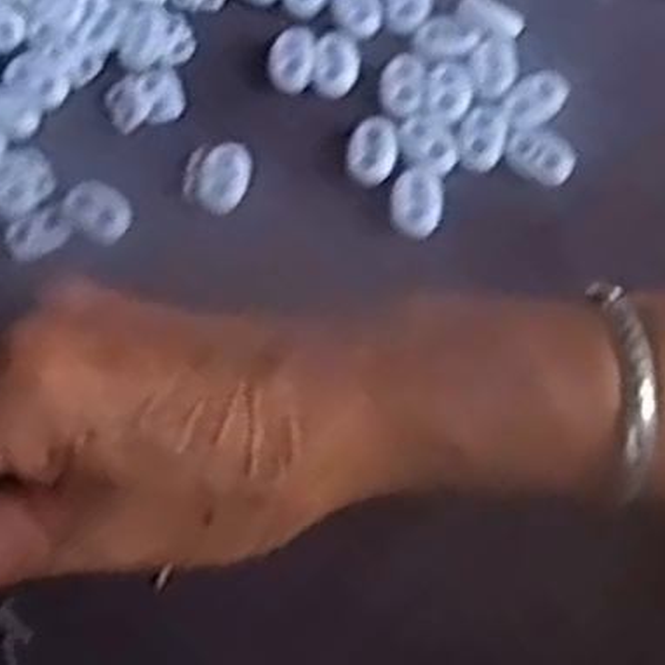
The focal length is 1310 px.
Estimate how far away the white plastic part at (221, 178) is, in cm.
41.2
